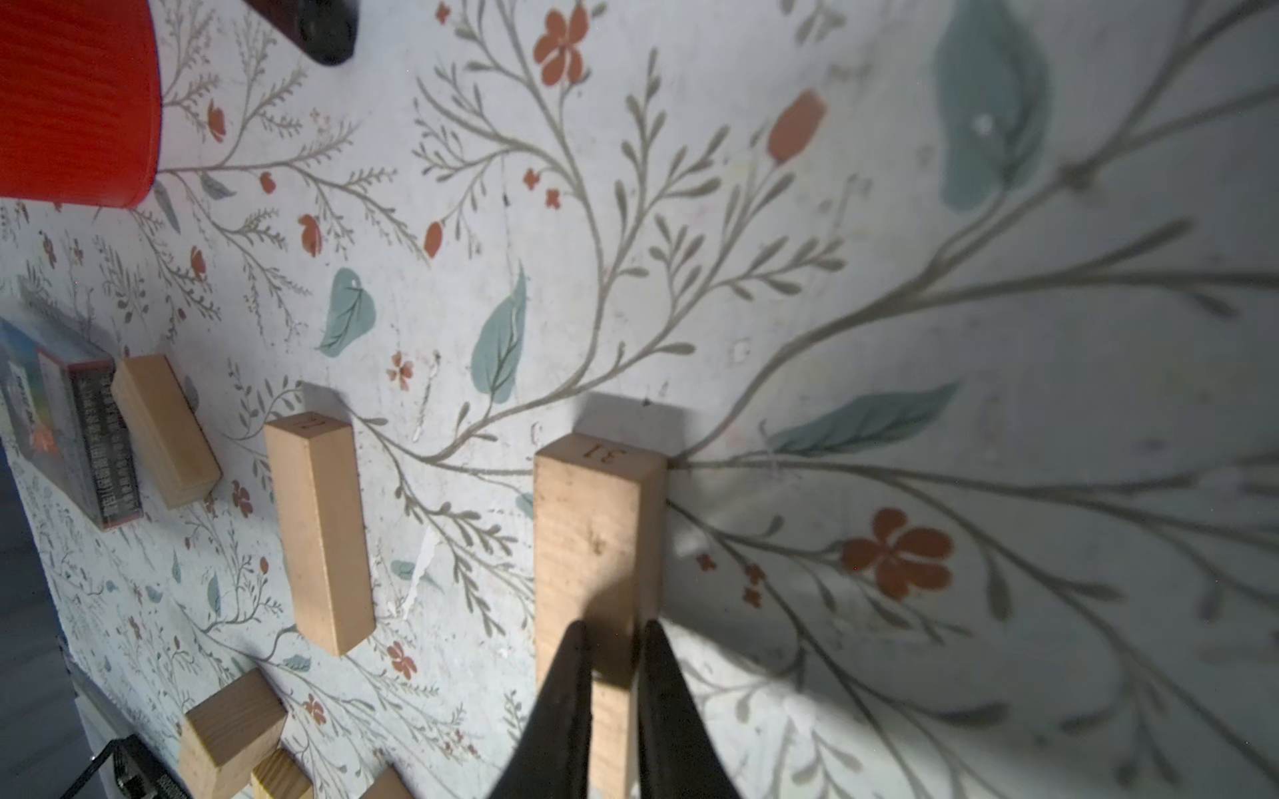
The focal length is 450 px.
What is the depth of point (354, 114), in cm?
11.7
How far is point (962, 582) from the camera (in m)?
0.07
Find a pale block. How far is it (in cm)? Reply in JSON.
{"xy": [308, 439], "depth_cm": 13.3}
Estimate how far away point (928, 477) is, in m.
0.07
